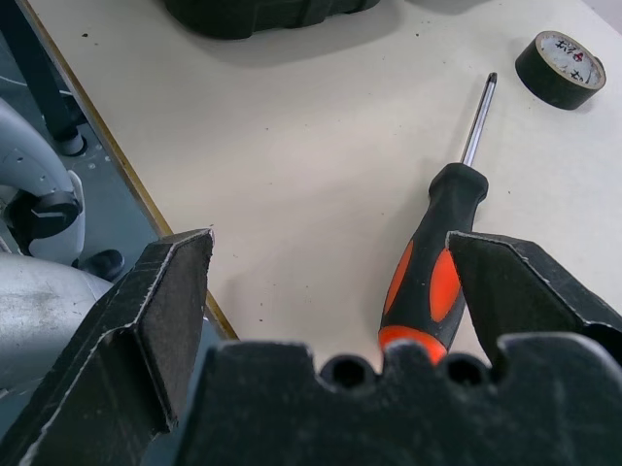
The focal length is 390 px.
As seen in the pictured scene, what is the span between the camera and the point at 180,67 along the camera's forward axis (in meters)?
0.173

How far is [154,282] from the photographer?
0.219 ft

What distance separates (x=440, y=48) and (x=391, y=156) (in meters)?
0.102

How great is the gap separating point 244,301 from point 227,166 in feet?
0.187

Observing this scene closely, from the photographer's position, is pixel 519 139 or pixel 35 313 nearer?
pixel 519 139

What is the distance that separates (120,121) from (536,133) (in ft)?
0.714

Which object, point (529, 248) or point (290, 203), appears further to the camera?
point (290, 203)

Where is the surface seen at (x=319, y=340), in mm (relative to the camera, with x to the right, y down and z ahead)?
(5, 38, 131)

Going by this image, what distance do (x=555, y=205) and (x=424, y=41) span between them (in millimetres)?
122

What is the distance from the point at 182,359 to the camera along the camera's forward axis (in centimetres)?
7.3

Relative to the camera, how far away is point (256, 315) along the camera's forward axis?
130mm

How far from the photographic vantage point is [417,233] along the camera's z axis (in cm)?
15.5

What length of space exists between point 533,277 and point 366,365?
0.119ft

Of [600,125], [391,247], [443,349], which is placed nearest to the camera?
[443,349]

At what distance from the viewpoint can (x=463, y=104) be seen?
8.35 inches

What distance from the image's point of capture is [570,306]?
0.061 metres

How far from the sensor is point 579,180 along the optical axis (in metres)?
0.209

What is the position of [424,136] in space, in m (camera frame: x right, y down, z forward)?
(0.060, -0.047, 0.192)

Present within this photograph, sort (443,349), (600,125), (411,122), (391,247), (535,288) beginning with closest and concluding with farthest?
(535,288)
(443,349)
(391,247)
(411,122)
(600,125)

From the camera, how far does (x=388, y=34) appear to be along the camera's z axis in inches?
8.86

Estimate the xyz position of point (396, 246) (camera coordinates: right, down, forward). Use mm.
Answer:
(37, 6, 157)

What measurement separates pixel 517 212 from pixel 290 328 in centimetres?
12.7

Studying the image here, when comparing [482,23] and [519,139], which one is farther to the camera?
[482,23]
